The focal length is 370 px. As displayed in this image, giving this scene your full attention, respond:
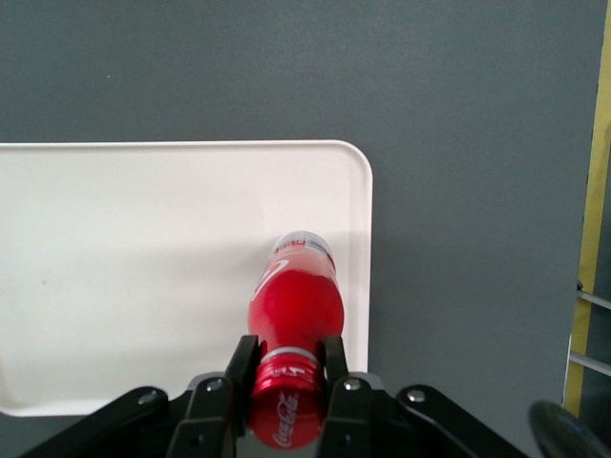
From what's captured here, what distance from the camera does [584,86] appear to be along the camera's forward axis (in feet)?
1.05

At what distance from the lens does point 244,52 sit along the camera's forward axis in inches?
12.03

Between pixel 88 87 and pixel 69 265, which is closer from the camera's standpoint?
pixel 88 87

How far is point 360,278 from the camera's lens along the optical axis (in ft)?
1.15

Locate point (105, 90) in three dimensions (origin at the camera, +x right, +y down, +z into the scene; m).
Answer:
(-0.173, -0.118, 0.308)

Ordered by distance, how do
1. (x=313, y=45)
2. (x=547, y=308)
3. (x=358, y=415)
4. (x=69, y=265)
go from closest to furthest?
(x=358, y=415), (x=313, y=45), (x=69, y=265), (x=547, y=308)

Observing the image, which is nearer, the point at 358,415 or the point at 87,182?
the point at 358,415

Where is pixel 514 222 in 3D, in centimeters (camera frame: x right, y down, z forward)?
(19.2, -0.6, 34.4)

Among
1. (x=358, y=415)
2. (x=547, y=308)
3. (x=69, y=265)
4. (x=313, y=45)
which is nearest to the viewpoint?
(x=358, y=415)

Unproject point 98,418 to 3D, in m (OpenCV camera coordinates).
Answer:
(-0.054, 0.049, 0.094)

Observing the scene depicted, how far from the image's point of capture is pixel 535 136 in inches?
12.91

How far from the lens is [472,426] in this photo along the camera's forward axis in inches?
3.47

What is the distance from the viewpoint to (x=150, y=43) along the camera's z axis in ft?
0.99

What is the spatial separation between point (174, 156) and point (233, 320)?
6.38 inches

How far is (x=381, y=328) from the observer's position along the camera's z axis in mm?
364

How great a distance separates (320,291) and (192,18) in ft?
0.84

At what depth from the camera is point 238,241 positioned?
34.0 centimetres

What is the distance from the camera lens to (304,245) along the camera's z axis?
0.25m

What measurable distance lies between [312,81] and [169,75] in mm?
121

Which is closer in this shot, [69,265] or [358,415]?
[358,415]

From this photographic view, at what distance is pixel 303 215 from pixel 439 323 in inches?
6.88

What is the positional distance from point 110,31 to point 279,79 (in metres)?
0.14

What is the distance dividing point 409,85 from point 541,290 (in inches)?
9.38
